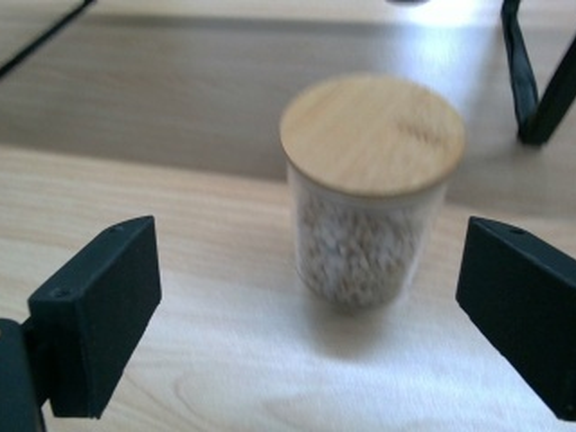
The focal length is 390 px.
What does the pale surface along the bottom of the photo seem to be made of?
Wood, or something wood-effect
how far away is the surface at column 260, row 62 from the camera in this shot
Answer in a sentence.
Judging by eye, the surface at column 260, row 62 is 351 mm from the camera.
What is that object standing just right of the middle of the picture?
It's a clear jar with a round wooden lid, filled with small pale pieces.
Figure out whether the jar near column 366, row 193 or the surface at column 159, row 45 is nearer the camera. Answer in a sentence.
Comparing the surface at column 159, row 45 and the jar near column 366, row 193, the smaller distance from the camera belongs to the jar near column 366, row 193.
Depth to the surface at column 211, row 40, please. Answer in a sentence.
In this image, the depth of the surface at column 211, row 40 is roughly 387 mm.
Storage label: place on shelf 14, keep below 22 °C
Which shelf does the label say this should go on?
Shelf 14
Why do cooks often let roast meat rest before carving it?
Resting helps the meat hold on to its juices, so less runs out when it's cut.
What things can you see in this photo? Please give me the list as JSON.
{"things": ["clear jar of small pale pieces", "round wooden lid", "black gripper fingers", "light wood-grain surface", "thin black bars or legs in the background"]}
Figure out the depth difference between the surface at column 222, row 80 and the closer surface at column 368, row 184
Answer in a sentence.
The depth of the surface at column 222, row 80 exceeds that of the surface at column 368, row 184 by 205 mm.
